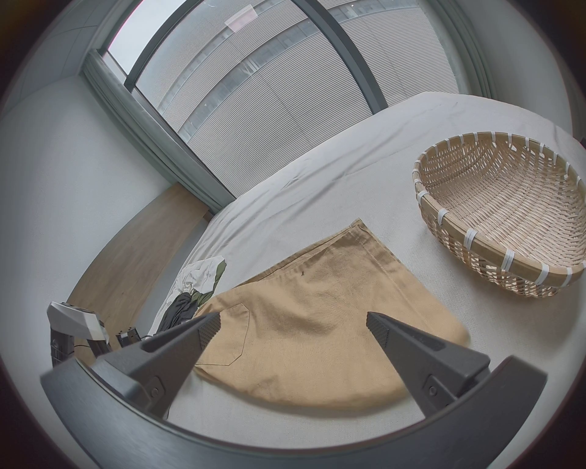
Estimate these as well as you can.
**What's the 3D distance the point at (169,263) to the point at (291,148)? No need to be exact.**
120 centimetres

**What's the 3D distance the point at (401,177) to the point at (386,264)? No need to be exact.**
22 centimetres

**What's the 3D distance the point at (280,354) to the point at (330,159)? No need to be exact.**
66 centimetres

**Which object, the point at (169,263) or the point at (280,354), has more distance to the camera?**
the point at (169,263)

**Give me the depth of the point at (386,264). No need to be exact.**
20 centimetres

